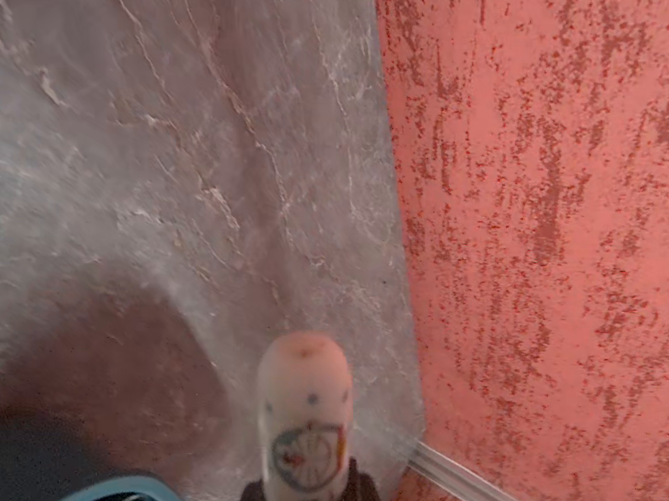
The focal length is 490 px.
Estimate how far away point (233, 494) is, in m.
0.35
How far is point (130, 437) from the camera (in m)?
0.25
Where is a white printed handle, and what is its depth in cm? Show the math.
Location: (306, 377)
Edge pixels: (265, 497), (339, 497)
Size in pixels = 339 - 265 = 74 px
Actual size ~ 1.3 cm
Depth = focal length * actual size / size in pixels = 490 * 1.3 / 74 = 8.6 cm
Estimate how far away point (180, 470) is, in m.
0.29
